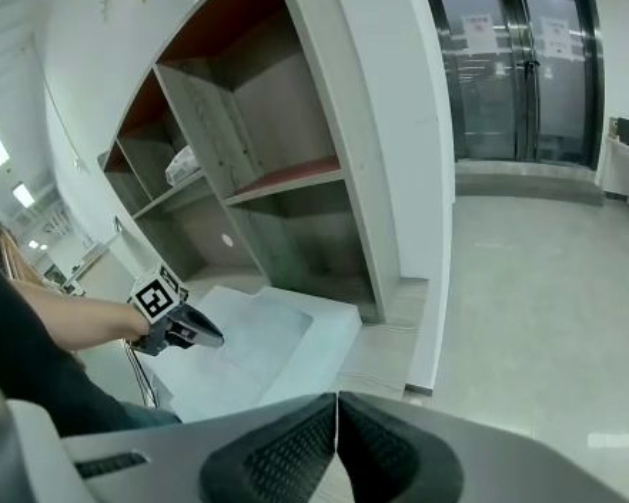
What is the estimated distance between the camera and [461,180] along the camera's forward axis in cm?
239.5

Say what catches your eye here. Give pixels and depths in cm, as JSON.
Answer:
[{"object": "desk", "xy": [254, 346], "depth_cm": 43.0}]

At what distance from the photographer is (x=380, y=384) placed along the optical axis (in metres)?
0.286

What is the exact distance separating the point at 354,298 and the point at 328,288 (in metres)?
0.081

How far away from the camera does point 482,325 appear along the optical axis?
3.149ft

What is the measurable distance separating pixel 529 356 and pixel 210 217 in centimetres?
156.5

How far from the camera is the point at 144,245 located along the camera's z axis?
1.285m

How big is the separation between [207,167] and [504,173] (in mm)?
3203

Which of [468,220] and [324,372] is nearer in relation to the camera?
[324,372]

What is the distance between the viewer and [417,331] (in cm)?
34.1

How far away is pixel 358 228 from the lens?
283mm

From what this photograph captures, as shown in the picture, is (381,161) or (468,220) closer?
(381,161)

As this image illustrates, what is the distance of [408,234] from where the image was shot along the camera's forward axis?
1.296ft

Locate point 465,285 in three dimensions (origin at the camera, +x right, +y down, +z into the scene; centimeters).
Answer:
(101.6, 20.5, 123.4)

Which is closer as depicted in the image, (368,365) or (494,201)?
(368,365)

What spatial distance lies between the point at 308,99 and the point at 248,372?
0.506 meters

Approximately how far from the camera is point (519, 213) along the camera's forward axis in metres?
1.633

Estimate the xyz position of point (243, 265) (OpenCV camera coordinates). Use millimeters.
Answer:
(-266, 49, 788)
